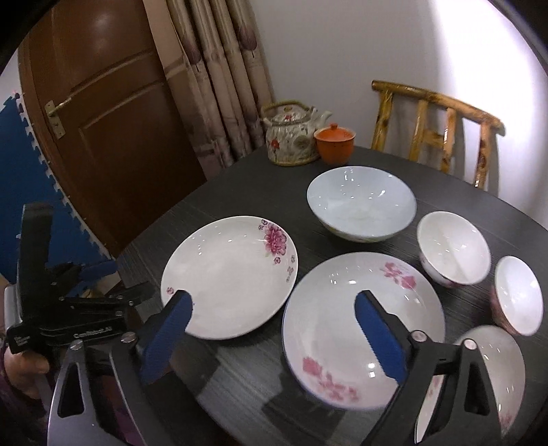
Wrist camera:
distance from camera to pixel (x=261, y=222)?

0.292 metres.

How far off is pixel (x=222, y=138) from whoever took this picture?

0.793 metres.

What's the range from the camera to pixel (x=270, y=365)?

0.185 metres.

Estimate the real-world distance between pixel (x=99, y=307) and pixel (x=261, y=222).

0.225 metres.

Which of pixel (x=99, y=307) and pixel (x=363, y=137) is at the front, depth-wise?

Pixel (x=99, y=307).

